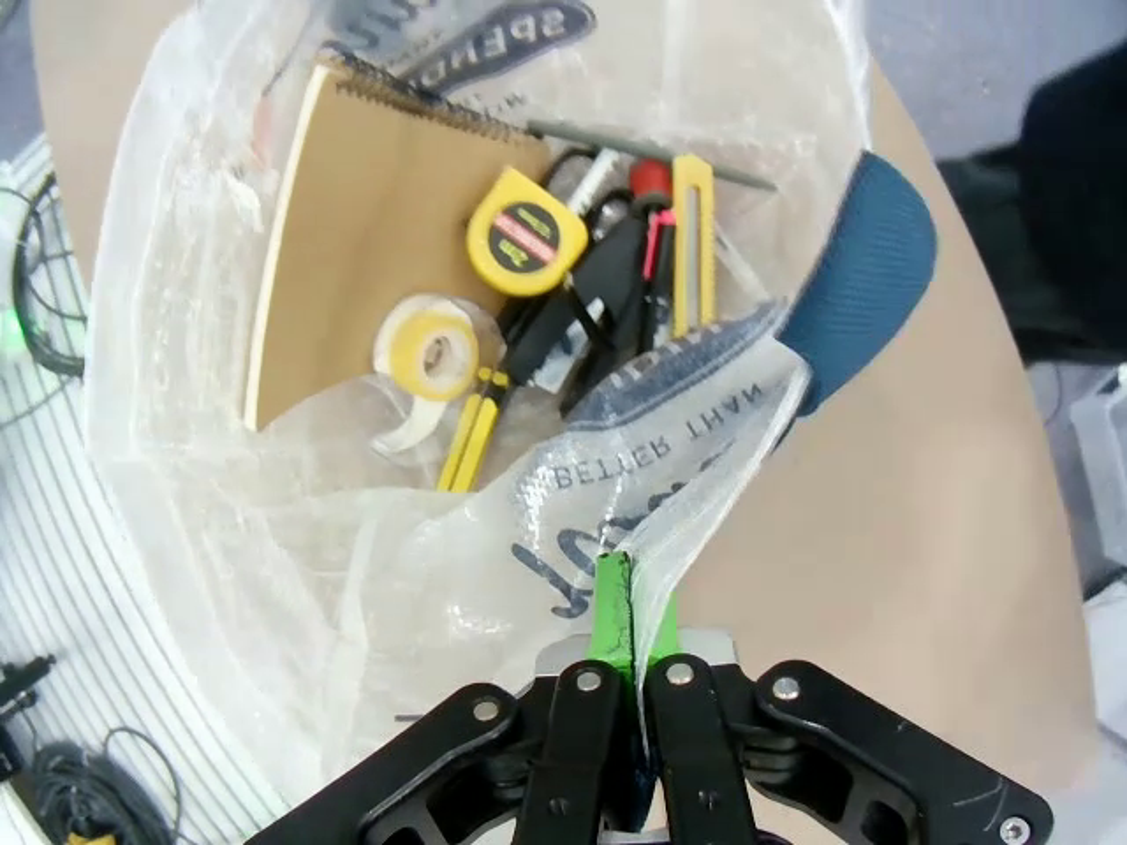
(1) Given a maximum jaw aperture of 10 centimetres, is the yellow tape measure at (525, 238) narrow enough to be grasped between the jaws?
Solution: Yes.
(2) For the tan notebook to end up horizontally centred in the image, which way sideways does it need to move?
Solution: Right.
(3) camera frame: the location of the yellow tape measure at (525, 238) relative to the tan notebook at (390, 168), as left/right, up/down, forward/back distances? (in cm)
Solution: Right 5.4 centimetres; down 1.0 centimetres; forward 7.6 centimetres.
